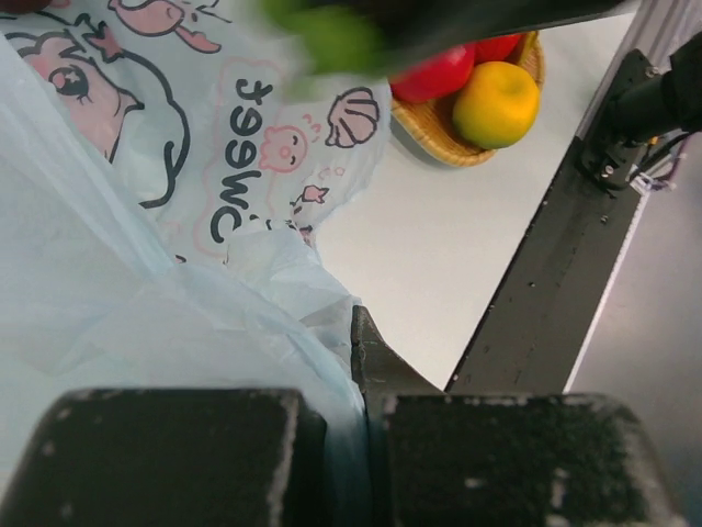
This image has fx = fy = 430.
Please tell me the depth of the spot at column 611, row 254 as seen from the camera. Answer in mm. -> 483
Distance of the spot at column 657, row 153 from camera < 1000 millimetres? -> yes
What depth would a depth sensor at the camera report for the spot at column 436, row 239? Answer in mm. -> 397
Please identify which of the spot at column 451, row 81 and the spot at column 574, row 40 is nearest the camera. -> spot at column 451, row 81
